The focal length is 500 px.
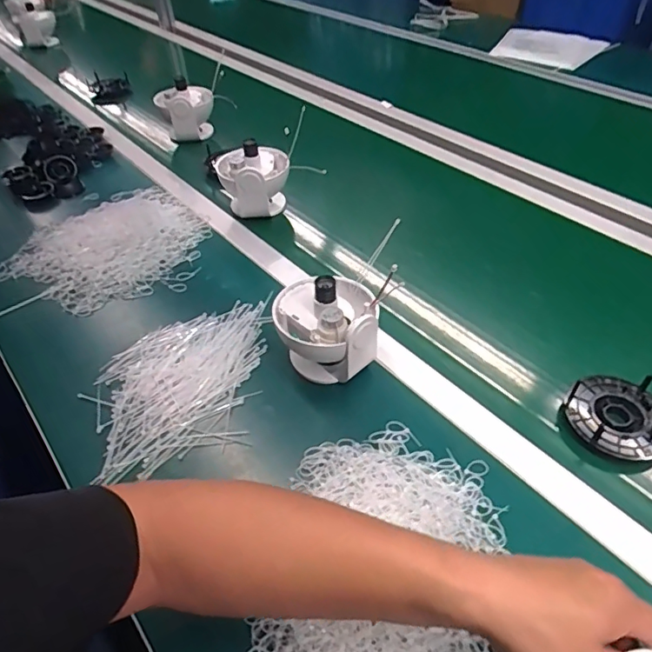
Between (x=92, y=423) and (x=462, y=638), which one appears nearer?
(x=462, y=638)

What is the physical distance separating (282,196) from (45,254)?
1.232ft

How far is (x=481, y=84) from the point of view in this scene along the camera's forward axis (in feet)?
5.50

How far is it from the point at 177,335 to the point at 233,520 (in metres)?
0.36

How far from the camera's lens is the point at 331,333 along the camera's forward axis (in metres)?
0.52

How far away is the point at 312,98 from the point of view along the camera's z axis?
114.4 cm

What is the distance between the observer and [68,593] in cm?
28.6

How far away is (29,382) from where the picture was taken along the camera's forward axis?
591mm

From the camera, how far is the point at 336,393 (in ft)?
1.89

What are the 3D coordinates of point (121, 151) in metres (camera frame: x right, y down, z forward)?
(-0.398, -0.339, 0.982)

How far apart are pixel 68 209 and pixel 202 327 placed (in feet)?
1.38

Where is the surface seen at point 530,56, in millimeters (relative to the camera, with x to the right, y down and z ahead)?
(554, -731, 1367)

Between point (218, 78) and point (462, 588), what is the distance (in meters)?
1.02

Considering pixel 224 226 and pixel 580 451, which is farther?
pixel 224 226

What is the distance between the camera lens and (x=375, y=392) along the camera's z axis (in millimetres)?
581

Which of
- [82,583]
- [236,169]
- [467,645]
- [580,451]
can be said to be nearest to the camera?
[82,583]

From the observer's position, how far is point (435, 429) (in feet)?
1.78

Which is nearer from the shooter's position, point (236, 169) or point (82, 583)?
point (82, 583)

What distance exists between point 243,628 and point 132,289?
0.47 metres

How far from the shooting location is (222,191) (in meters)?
0.91

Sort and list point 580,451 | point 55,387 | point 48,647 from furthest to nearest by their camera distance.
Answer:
point 55,387, point 580,451, point 48,647

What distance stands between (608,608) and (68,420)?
51.5 cm

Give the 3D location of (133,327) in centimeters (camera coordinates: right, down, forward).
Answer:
(-25.0, 0.2, 65.6)
